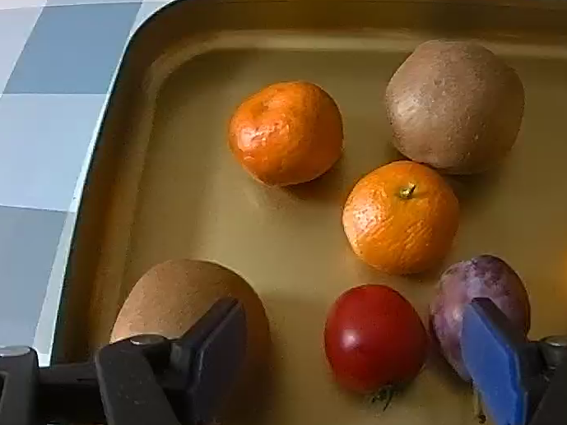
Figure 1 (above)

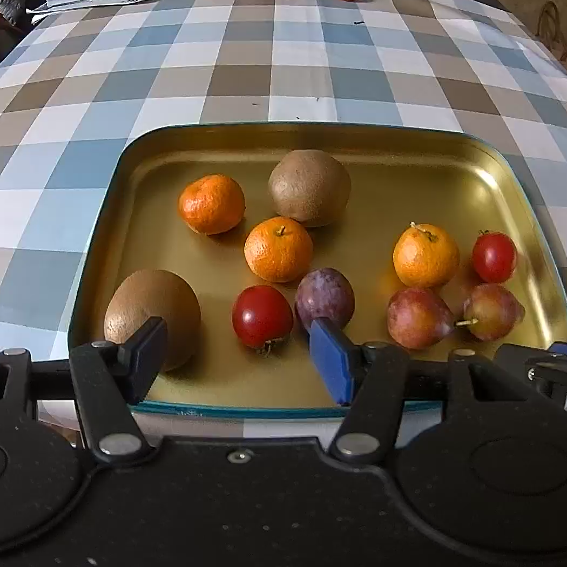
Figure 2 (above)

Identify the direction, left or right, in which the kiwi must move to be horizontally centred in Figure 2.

Right

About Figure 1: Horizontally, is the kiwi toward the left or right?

Right

